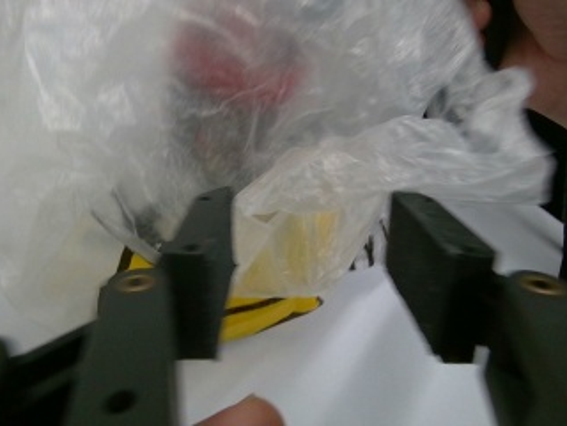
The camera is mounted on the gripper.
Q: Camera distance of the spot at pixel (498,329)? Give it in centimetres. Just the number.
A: 7.0
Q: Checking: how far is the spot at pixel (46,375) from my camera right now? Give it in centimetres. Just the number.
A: 6.4
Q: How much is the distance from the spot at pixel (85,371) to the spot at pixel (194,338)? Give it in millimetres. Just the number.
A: 29
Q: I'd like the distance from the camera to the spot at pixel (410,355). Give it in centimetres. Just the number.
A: 18.9
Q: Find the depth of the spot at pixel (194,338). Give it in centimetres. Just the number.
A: 8.0
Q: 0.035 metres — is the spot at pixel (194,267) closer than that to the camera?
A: No
